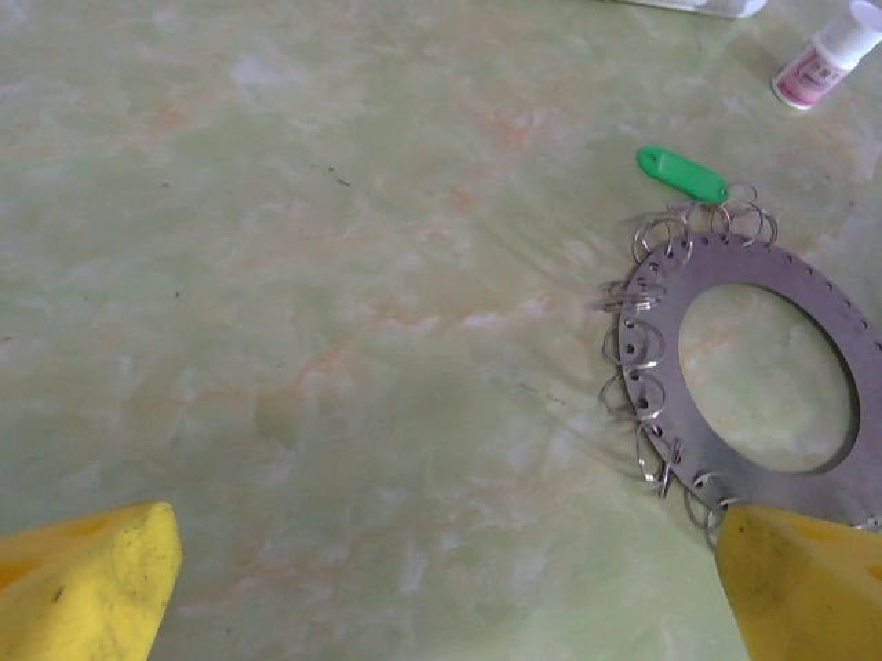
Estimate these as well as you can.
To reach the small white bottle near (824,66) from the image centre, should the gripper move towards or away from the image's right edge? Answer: Towards
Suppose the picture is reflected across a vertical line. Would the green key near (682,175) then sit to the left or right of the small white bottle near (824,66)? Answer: Right
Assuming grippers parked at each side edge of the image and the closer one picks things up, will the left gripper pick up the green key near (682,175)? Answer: No
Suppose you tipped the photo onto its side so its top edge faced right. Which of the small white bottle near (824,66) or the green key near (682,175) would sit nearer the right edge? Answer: The small white bottle
